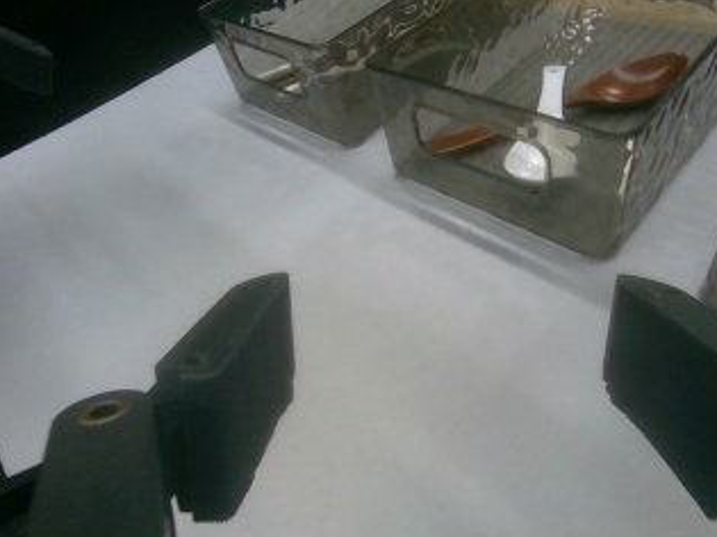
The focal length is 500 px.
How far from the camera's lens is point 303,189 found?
1.114 feet

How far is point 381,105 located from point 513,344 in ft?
0.51

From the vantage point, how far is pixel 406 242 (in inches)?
11.15

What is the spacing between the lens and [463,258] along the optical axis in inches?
10.42

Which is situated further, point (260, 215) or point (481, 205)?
point (260, 215)

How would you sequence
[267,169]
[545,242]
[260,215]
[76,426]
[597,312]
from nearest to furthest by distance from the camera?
[76,426] → [597,312] → [545,242] → [260,215] → [267,169]

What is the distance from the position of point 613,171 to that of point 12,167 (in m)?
0.48

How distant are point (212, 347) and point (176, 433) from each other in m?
0.01

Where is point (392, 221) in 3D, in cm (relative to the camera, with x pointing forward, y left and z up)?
(29.8, -2.1, 2.8)

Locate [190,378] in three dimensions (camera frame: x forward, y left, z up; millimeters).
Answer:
(66, 22, -14)

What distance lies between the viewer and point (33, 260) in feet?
1.18

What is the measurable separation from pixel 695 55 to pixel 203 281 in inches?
14.44

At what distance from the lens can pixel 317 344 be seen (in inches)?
9.90

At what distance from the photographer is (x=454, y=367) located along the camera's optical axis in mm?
223

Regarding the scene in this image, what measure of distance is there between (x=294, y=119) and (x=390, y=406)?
10.05 inches

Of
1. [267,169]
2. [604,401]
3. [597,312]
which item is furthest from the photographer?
[267,169]

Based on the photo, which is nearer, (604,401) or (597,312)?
(604,401)

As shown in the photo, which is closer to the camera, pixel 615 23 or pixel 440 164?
pixel 440 164

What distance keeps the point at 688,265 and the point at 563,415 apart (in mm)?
102

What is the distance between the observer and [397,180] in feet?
1.05

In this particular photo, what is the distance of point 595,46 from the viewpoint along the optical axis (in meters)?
0.37

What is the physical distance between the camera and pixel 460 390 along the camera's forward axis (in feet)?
0.70

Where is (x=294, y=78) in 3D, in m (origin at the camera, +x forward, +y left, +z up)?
(0.385, 0.048, 0.146)
